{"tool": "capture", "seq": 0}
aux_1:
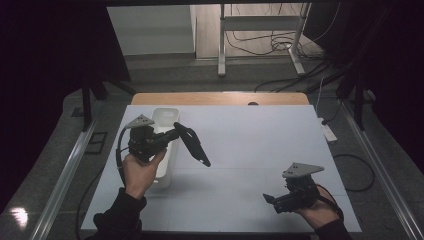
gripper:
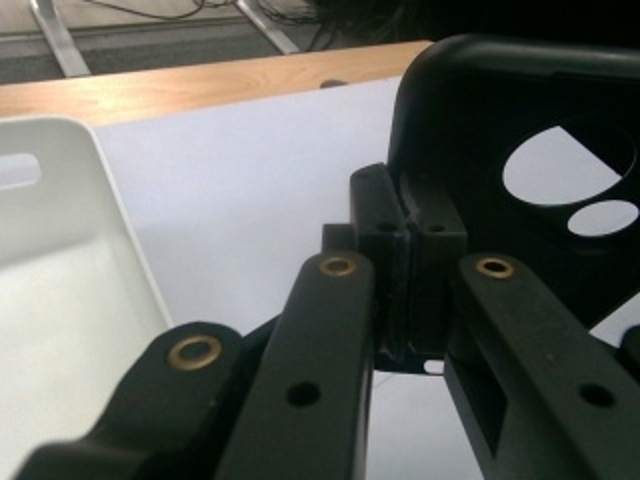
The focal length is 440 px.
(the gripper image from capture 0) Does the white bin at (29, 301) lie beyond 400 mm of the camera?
no
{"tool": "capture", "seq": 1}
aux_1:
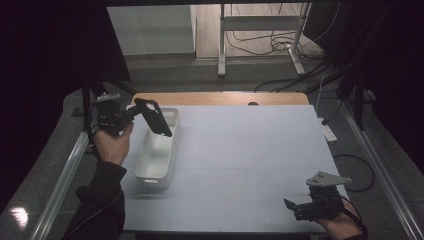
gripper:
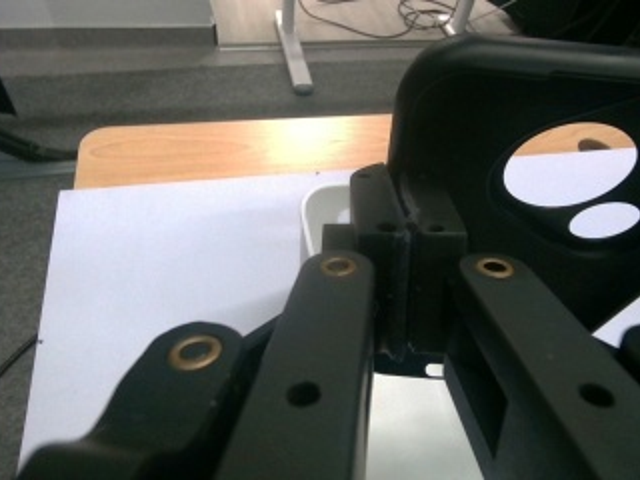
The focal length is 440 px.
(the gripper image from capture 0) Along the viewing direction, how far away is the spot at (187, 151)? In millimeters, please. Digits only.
383
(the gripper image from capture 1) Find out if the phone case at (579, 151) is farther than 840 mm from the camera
no
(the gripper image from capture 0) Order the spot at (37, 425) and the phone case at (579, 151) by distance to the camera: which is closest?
spot at (37, 425)
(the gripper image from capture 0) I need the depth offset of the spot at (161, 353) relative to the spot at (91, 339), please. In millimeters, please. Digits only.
-202
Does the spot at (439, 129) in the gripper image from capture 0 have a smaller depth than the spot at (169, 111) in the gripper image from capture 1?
yes
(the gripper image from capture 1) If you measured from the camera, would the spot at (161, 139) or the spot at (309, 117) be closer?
spot at (161, 139)
